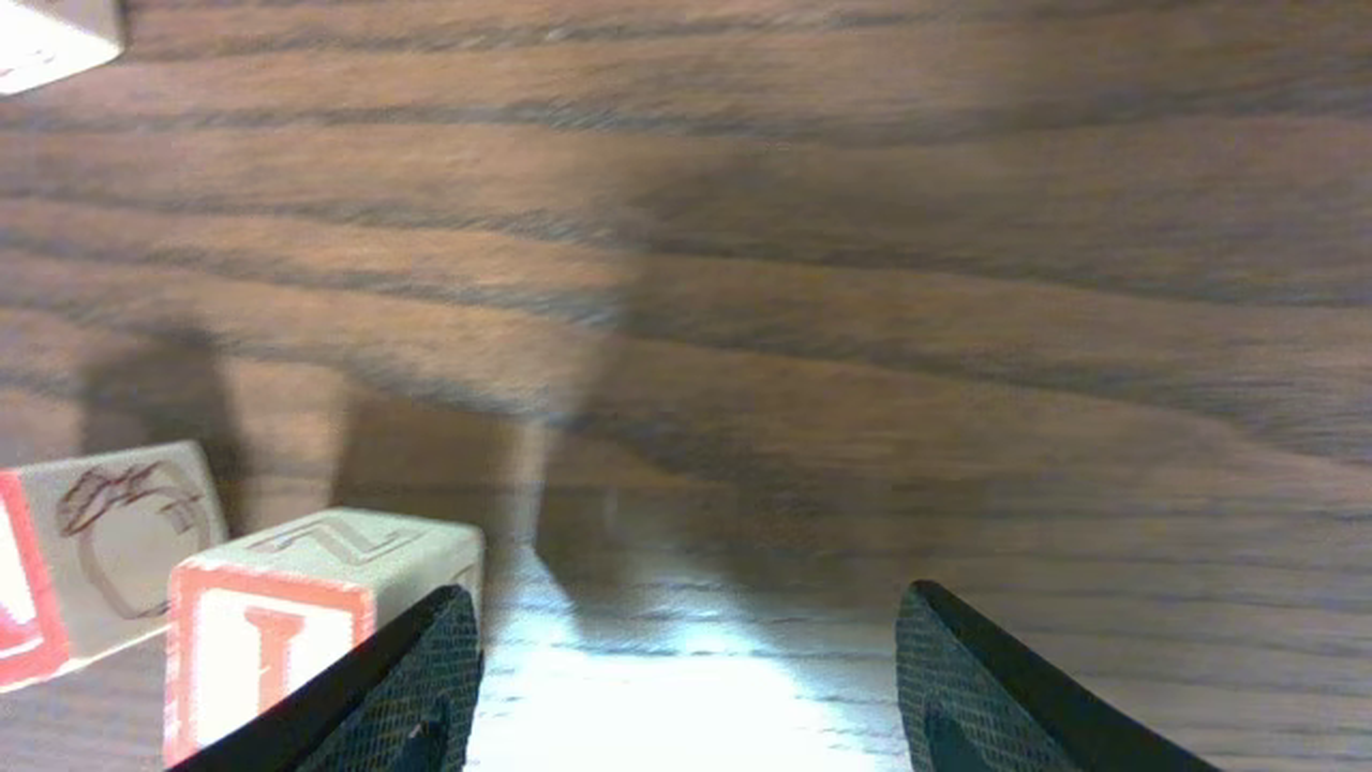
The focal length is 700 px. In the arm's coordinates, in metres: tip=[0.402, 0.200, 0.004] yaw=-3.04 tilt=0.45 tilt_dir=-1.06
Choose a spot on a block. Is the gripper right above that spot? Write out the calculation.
Block: pixel (284, 597)
Going straight down, the gripper lands at: (697, 603)
Offset right in the picture ≈ -0.048 m
Offset up in the picture ≈ 0.008 m
Picture right, in the arm's axes = (cos(yaw), sin(yaw)) = (cos(-3.04), sin(-3.04)) = (-0.995, -0.101)
Picture up, in the arm's axes = (-sin(yaw), cos(yaw)) = (0.101, -0.995)
Move = offset right * picture right + offset up * picture up = -0.048 * (-0.995, -0.101) + 0.008 * (0.101, -0.995) = (0.049, -0.003) m
Goal = tip + move = (0.402, 0.200) + (0.049, -0.003) = (0.451, 0.197) m
Distance to move = sqrt(0.049^2 + (-0.003)^2) = 0.049 m
Lined up (within 0.02 m)? 0.049 >= 0.02, so no
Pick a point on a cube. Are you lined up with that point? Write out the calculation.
Cube: pixel (50, 41)
Going straight down, the gripper lands at: (697, 603)
Offset right in the picture ≈ -0.109 m
Offset up in the picture ≈ 0.092 m
Picture right, in the arm's axes = (cos(yaw), sin(yaw)) = (cos(-3.04), sin(-3.04)) = (-0.995, -0.101)
Picture up, in the arm's axes = (-sin(yaw), cos(yaw)) = (0.101, -0.995)
Move = offset right * picture right + offset up * picture up = -0.109 * (-0.995, -0.101) + 0.092 * (0.101, -0.995) = (0.118, -0.081) m
Goal = tip + move = (0.402, 0.200) + (0.118, -0.081) = (0.520, 0.119) m
Distance to move = sqrt(0.118^2 + (-0.081)^2) = 0.143 m
Lined up (within 0.02 m)? 0.143 >= 0.02, so no
